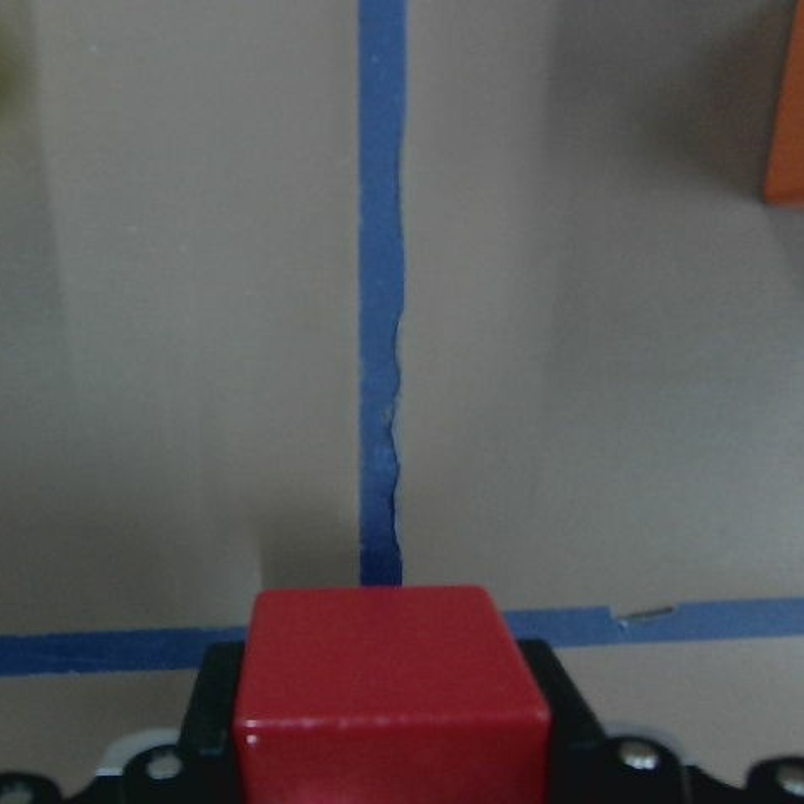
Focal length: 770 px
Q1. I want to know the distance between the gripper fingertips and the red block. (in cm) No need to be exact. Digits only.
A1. 3

